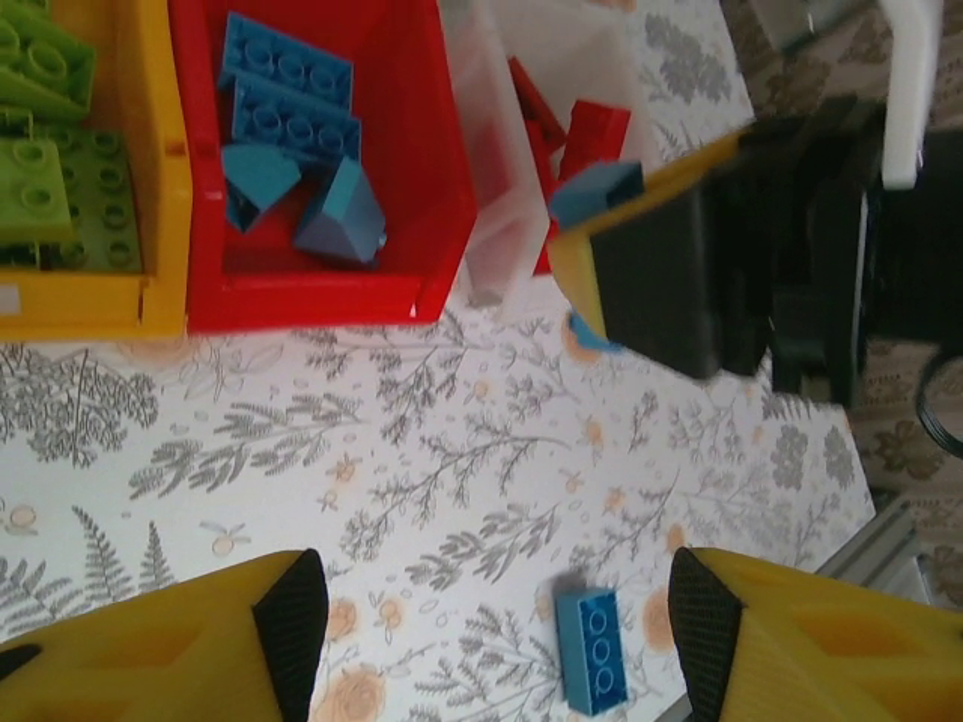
Would moving the gripper 30 cm in its pointing direction leave it still before the loose blue brick? Answer yes or no. no
Give me the in-plane correction for aiming the gripper at the loose blue brick. (in cm) No need to be exact. Digits only. Use signs: + is right and up. 6, -22
